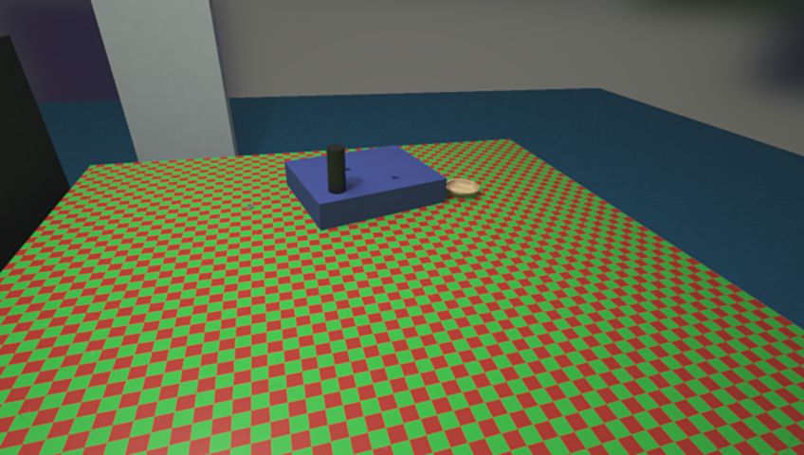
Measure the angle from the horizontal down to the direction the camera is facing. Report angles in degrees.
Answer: 31
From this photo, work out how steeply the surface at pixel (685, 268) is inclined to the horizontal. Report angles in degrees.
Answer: 0
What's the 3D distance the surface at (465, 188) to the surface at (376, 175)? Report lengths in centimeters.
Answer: 17.1
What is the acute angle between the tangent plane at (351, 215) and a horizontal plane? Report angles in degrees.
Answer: 90
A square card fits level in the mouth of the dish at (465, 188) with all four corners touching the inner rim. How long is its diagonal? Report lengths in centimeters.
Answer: 5.3
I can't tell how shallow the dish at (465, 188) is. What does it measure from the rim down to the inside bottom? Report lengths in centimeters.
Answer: 1.1
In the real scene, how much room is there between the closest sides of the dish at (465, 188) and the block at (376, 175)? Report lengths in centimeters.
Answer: 1.7
